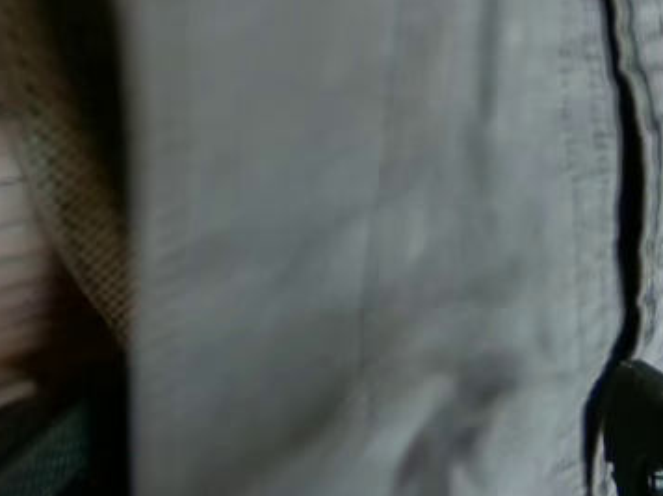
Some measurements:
Question: From fingertips to the grey cloth at (376, 117), what's the distance? Report lengths in centimeters.
Answer: 4.2 centimeters.

